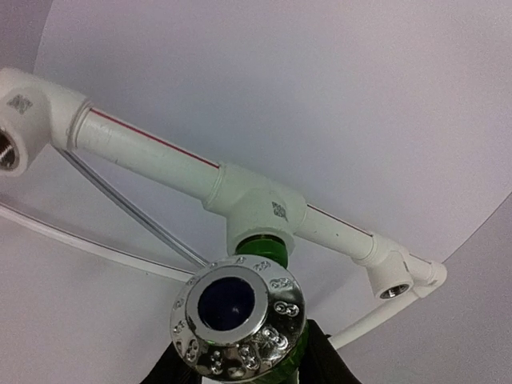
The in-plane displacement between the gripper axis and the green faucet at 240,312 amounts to 0.005 m left and 0.030 m up.
